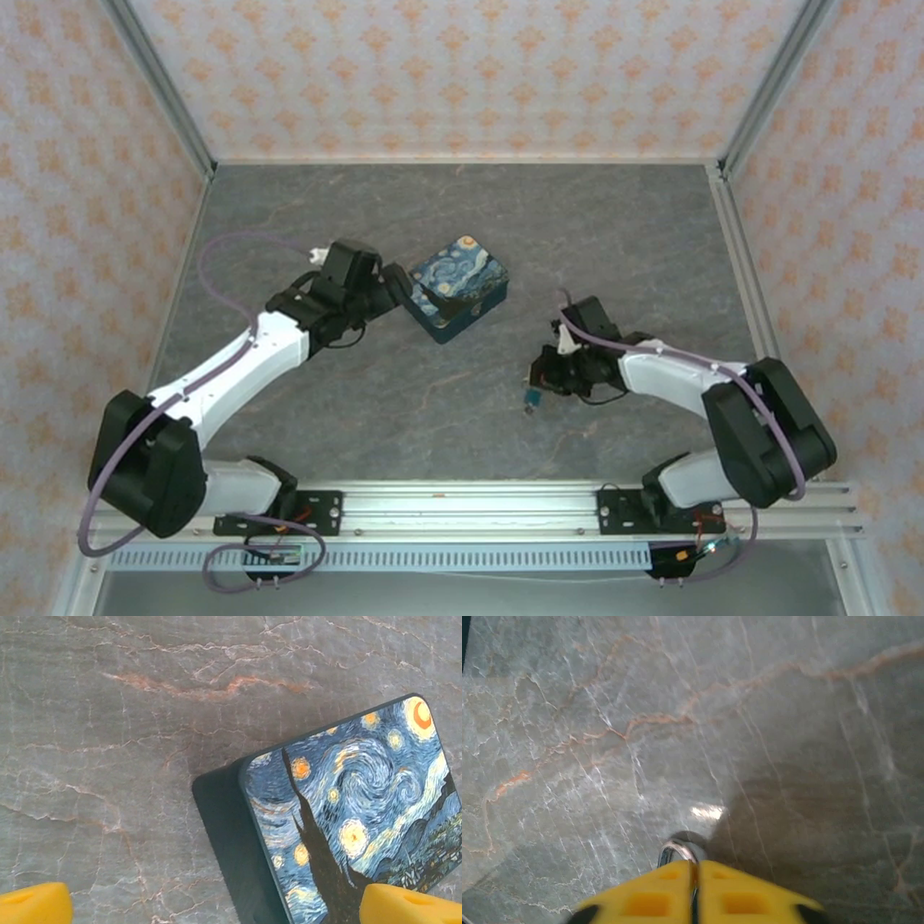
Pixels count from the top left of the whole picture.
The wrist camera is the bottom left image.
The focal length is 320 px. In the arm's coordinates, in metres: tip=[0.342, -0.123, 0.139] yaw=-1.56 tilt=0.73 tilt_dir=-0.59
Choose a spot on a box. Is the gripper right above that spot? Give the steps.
Box: pixel (354, 828)
Spot straight below the gripper: (128, 858)
Error right in the image: about 0.118 m
Error up in the image: about 0.017 m
Image right, in the arm's axes = (cos(yaw), sin(yaw)) = (cos(-1.56), sin(-1.56)) = (0.011, -1.000)
Image up, in the arm's axes = (-sin(yaw), cos(yaw)) = (1.000, 0.011)
Move = error right * image right + error up * image up = 0.118 * (0.011, -1.000) + 0.017 * (1.000, 0.011) = (0.018, -0.118) m
New position = tip + move = (0.342, -0.123) + (0.018, -0.118) = (0.360, -0.241) m
Distance to move = sqrt(0.018^2 + (-0.118)^2) = 0.119 m
Lined up (within 0.02 m)? 0.119 >= 0.02, so no
